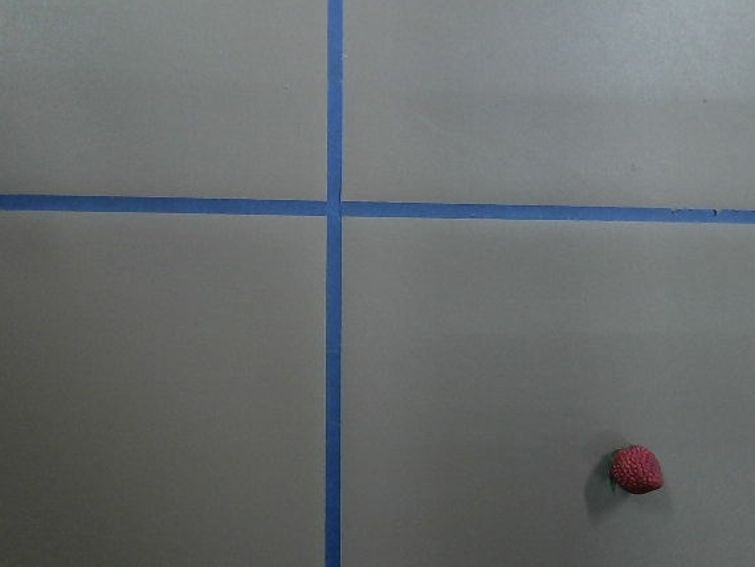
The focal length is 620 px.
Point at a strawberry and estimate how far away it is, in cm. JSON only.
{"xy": [635, 469], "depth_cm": 39.0}
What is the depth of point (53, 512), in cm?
38.0
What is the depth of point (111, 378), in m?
0.39
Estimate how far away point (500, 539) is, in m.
0.41
